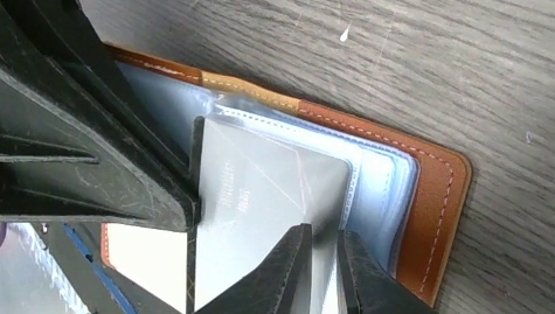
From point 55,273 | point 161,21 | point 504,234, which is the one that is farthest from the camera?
point 55,273

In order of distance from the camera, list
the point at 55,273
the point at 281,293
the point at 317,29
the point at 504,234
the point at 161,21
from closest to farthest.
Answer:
the point at 281,293, the point at 504,234, the point at 317,29, the point at 161,21, the point at 55,273

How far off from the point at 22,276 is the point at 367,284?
45.3 centimetres

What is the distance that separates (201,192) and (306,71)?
0.054 meters

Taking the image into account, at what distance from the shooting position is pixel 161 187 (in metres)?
0.165

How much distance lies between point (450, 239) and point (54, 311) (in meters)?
0.377

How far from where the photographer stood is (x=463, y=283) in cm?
12.7

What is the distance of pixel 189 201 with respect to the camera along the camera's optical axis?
0.557ft

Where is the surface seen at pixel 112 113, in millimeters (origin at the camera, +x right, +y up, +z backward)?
(-53, 14, -172)

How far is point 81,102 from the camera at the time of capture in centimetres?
16.3

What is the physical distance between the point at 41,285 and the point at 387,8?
1.309ft

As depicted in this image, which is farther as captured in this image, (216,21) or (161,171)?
(216,21)

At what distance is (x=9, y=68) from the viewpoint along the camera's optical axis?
6.11 inches

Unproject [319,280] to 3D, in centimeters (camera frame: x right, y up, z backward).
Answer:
(1.3, -3.9, -15.5)

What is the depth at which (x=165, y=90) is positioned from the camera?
0.181m

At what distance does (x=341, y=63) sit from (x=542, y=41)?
59 millimetres

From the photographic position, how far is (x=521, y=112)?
0.110 metres

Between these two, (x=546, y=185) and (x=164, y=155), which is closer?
(x=546, y=185)

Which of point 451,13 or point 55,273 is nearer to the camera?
point 451,13

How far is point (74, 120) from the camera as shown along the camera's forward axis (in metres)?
0.160

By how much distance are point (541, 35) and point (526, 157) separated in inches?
1.05

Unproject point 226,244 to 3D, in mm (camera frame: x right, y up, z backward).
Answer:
(-17, -30, -175)

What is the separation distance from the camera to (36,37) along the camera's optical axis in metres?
0.173
